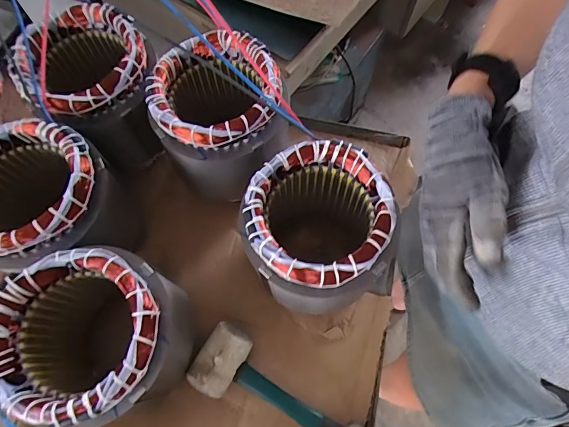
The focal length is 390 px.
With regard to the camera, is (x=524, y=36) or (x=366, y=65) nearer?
(x=524, y=36)

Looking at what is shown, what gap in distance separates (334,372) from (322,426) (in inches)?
2.30

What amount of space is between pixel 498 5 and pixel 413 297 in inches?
16.47

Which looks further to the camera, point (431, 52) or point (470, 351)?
point (431, 52)

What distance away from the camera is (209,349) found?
16.64 inches

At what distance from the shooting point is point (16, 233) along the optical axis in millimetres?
347

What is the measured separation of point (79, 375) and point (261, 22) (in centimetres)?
57.4

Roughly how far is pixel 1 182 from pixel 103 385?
25.5 centimetres

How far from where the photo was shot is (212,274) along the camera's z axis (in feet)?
1.64

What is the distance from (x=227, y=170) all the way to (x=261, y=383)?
0.24 m

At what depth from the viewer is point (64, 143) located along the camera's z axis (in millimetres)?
380

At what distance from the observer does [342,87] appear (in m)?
1.19

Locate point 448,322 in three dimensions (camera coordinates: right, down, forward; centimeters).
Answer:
(20.2, 13.4, 48.3)

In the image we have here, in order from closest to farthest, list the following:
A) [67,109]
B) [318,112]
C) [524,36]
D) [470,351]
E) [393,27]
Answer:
[524,36] → [67,109] → [470,351] → [318,112] → [393,27]

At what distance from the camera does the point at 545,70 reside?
24.6 centimetres

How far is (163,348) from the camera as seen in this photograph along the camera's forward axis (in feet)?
1.15

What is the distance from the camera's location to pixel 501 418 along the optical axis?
45.9 centimetres

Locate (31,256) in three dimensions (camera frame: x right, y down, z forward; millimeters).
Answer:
(-240, 41, 372)

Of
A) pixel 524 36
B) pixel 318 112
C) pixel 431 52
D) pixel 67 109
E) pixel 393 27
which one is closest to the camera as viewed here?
pixel 524 36

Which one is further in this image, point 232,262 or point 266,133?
point 232,262

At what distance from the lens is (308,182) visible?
42.9cm

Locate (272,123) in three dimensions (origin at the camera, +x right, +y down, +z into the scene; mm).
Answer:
(-13, -98, 427)

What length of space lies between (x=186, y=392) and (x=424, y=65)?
6.117 feet
